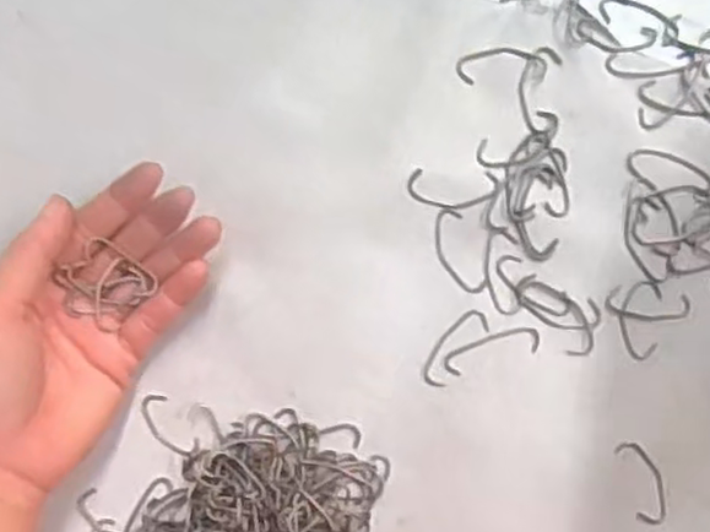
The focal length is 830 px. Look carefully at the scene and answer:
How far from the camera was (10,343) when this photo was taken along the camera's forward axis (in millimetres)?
313

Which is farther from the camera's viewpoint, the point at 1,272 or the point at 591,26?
the point at 591,26

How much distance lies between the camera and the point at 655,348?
34.7cm

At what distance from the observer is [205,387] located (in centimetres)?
36.1

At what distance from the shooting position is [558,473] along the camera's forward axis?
347mm

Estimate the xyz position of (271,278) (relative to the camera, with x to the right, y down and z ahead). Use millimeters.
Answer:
(-36, 6, 363)

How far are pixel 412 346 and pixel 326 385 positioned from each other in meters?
0.04

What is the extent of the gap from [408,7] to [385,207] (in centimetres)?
9.1

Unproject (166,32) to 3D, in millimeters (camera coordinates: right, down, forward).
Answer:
(-87, -107, 382)

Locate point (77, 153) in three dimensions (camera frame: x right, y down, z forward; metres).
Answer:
(-0.125, -0.051, 0.377)

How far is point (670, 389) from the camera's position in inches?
13.58

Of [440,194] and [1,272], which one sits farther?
[440,194]

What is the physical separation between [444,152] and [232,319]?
0.12 m

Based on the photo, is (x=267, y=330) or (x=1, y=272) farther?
(x=267, y=330)

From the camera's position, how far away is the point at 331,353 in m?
0.36

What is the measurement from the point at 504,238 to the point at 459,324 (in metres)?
0.04

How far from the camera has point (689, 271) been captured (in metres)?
0.35

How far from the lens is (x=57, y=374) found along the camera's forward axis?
1.100 feet

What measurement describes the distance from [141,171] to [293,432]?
0.13 metres

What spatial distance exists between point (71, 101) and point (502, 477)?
0.25 meters

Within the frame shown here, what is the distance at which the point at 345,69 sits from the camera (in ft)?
1.23
